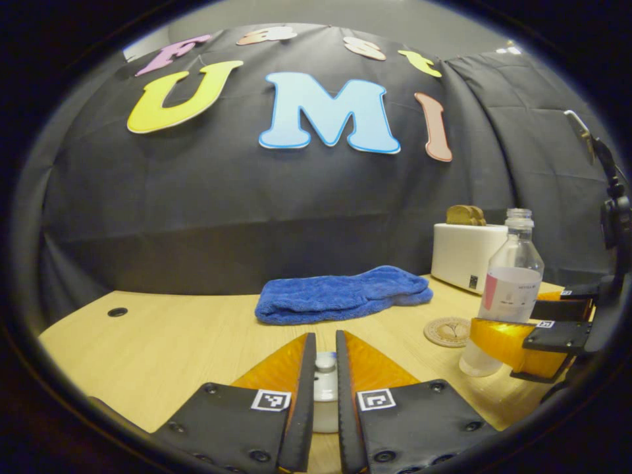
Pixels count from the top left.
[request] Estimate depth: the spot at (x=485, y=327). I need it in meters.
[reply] 0.126
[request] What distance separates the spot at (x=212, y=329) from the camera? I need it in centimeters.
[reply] 30.4
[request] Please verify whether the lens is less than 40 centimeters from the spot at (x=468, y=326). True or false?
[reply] True
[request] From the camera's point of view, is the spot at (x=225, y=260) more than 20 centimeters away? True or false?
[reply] True
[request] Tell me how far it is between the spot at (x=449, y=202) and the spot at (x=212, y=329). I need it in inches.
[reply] 29.8
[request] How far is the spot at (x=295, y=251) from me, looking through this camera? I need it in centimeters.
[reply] 49.5
